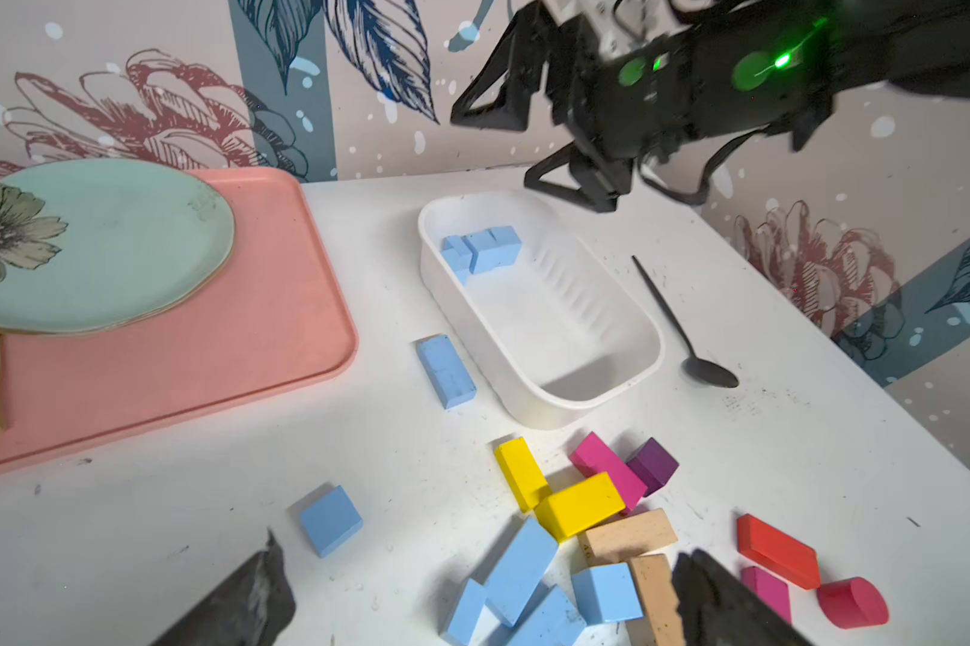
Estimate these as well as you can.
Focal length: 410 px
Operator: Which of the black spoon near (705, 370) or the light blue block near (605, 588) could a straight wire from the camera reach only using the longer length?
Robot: the black spoon
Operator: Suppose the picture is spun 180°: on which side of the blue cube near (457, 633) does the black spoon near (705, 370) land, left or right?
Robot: left
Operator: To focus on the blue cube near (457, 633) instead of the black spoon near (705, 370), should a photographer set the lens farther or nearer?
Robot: nearer
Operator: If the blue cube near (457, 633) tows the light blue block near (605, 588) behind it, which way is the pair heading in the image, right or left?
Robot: left
